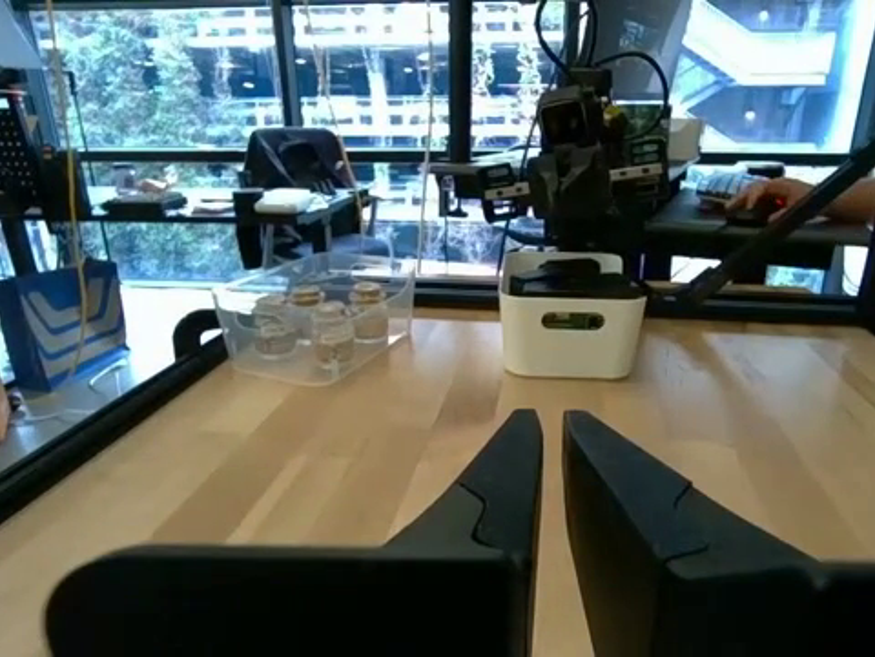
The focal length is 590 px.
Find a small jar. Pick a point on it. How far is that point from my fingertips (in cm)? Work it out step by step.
Where the fingertips would meet: at (534, 438), depth ≈ 11.0 cm
Small jar: at (370, 311), depth ≈ 60.5 cm
Ahead = object depth − fingertip depth = 60.5 − 11.0 = 49.5 cm
Right of the fingertips ≈ -12.1 cm
Down from the fingertips ≈ -4.3 cm
Straight-line distance = √(ahead² + right² + down²) = √(49.5² + (-12.1)² + (-4.3)²) = 51.1 cm
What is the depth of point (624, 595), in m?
0.070
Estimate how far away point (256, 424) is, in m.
0.487
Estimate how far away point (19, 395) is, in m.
2.524
